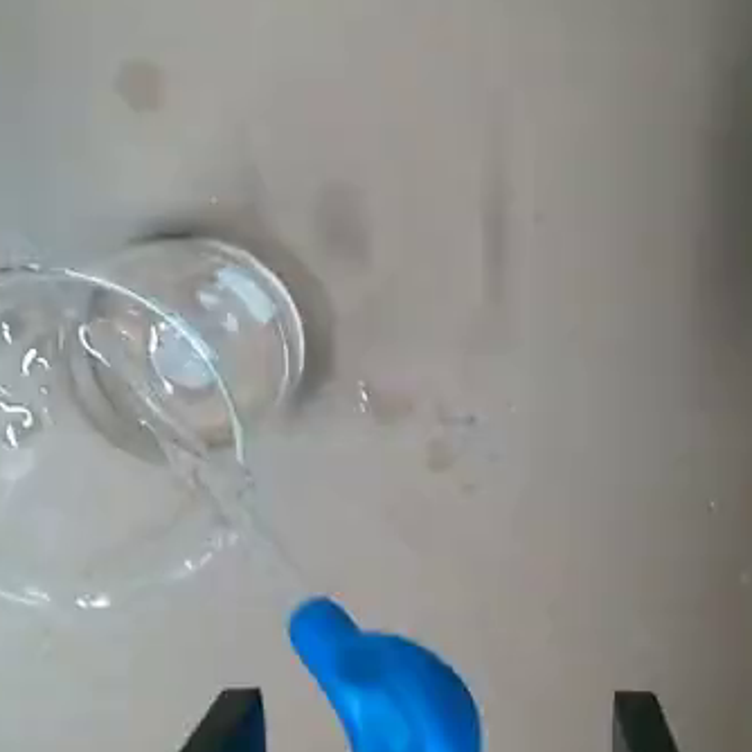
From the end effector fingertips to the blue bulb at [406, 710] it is 0.7 cm.
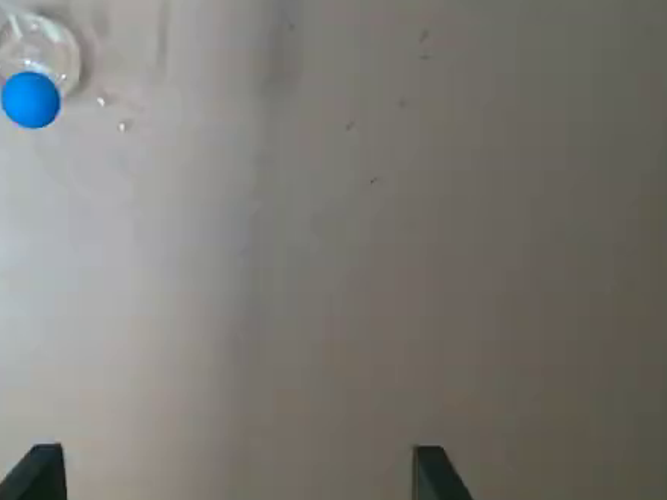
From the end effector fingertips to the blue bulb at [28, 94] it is 27.5 cm.
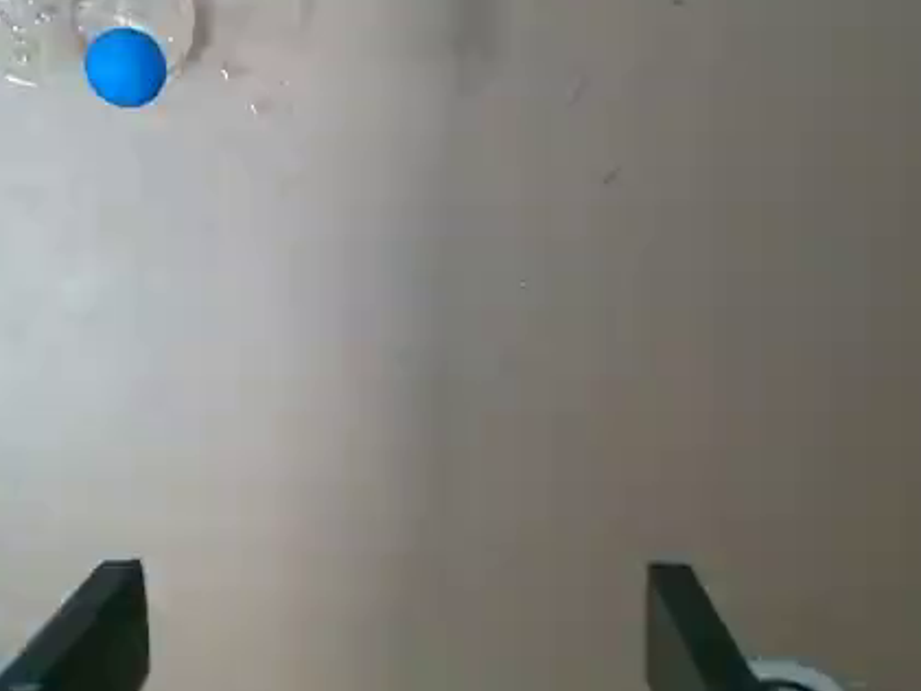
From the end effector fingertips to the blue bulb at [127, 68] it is 28.2 cm.
